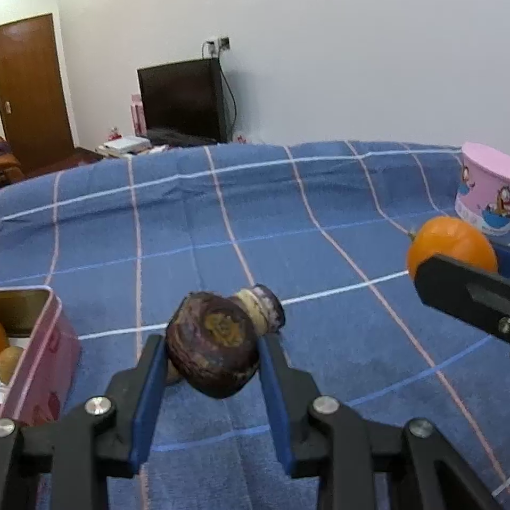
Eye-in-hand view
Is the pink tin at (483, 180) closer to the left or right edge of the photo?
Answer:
right
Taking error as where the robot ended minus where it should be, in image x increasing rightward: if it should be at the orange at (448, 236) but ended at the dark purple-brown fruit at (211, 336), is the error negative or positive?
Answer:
negative
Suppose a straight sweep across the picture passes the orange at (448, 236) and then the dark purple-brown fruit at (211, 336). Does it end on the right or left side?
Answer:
left
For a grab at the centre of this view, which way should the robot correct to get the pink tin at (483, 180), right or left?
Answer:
right
